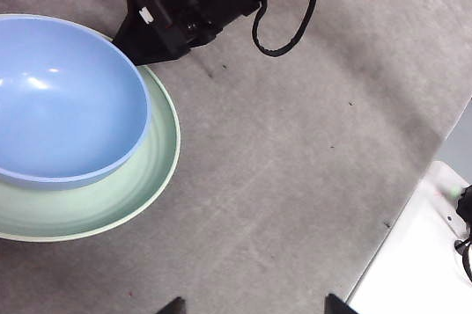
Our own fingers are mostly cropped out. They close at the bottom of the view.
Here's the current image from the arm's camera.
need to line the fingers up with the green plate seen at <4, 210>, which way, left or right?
left
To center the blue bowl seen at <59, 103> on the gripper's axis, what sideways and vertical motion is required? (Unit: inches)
left: 6.2 in; up: 1.6 in
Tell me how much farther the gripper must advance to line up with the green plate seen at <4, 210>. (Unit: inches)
5.8 in
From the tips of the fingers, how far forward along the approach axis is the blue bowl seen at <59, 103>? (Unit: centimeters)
22.2 cm
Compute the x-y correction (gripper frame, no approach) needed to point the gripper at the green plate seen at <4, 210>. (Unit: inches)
left: 6.7 in; down: 0.9 in
